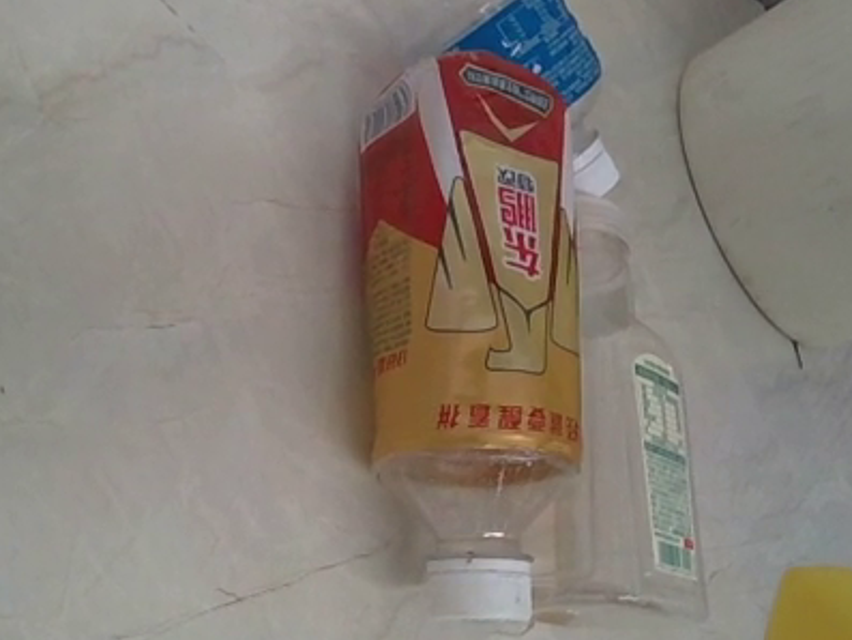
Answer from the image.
- Turn this picture upside down. Is the bottle seen at column 617, row 540 then on the left or right of the white cap seen at column 468, row 587?
- left
- Is the bottle seen at column 617, row 540 lost if only the right half of the frame is kept?
- no
